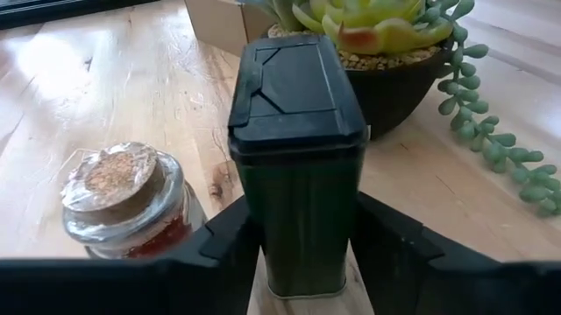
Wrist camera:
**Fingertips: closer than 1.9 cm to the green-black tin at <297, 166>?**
No

